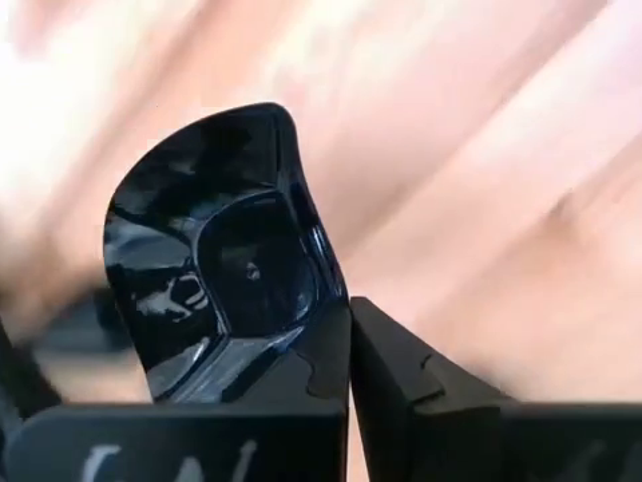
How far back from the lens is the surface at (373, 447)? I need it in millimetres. Around 80 mm.
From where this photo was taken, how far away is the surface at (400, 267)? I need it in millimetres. Around 202 mm.
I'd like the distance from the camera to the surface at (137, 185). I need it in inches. Around 5.1 in.
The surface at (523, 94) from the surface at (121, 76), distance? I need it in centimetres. Around 19.5 cm.
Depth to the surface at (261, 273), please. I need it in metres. Around 0.128 m.
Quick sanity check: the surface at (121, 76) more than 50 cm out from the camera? No.
